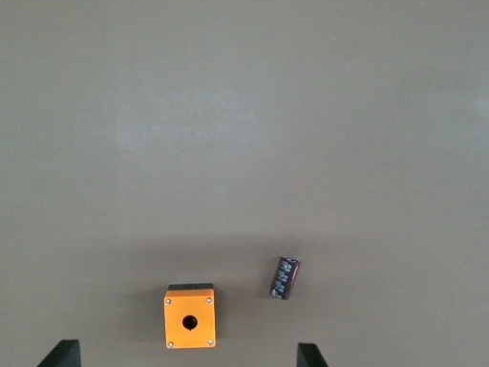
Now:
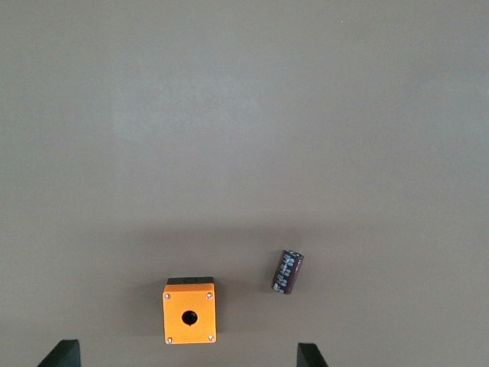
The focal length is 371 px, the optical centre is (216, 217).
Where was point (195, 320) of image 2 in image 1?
[195, 325]
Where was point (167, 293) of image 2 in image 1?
[168, 298]
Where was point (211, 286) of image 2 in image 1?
[211, 291]
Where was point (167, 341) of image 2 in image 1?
[168, 346]
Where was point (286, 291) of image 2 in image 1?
[283, 297]
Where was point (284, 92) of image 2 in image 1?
[280, 105]
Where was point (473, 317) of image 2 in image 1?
[466, 322]
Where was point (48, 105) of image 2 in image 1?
[54, 118]
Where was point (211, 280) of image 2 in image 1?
[211, 286]
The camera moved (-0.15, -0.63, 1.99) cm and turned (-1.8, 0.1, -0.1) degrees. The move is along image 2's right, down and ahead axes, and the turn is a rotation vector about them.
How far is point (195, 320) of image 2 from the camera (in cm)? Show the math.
Same point in image 1: (195, 325)
Lens distortion: small
Corrected for the turn = (195, 325) rotated by (1.8, -0.1, 0.1) degrees = (194, 312)
Disparity in y = 312 - 320 = -8 px, too small to triangulate
Depth: about 53.6 cm
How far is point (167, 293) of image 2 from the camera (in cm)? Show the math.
Same point in image 1: (168, 298)
Lens distortion: small
Corrected for the turn = (168, 298) rotated by (1.8, -0.1, 0.1) degrees = (168, 286)
Disparity in y = 286 - 293 = -7 px, too small to triangulate
Depth: about 51.1 cm
